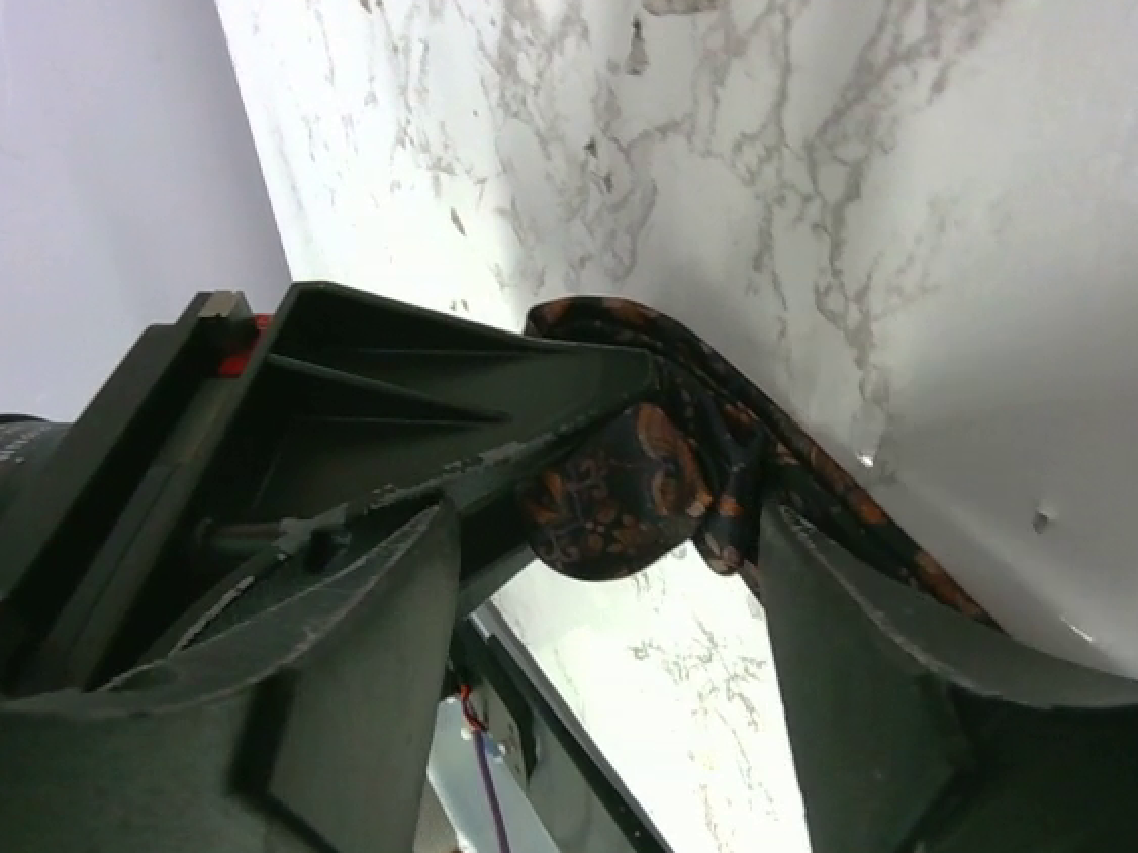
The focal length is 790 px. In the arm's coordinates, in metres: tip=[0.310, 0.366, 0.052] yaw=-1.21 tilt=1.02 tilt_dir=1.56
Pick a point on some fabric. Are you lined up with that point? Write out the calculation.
Fabric: at (684, 465)
Where the gripper would land if lowered straight down: (721, 474)
Gap right in the picture: about -0.007 m
Gap up in the picture: about -0.001 m
Picture right, in the arm's axes = (cos(yaw), sin(yaw)) = (cos(-1.21), sin(-1.21)) = (0.353, -0.936)
Picture up, in the arm's axes = (-sin(yaw), cos(yaw)) = (0.936, 0.353)
Move = gap right * picture right + gap up * picture up = -0.007 * (0.353, -0.936) + (-0.001) * (0.936, 0.353) = (-0.003, 0.006) m
Target = tip + move = (0.310, 0.366) + (-0.003, 0.006) = (0.307, 0.372) m
Distance to move = sqrt((-0.003)^2 + 0.006^2) = 0.007 m
Lined up (within 0.02 m)? 0.007 < 0.02, so yes
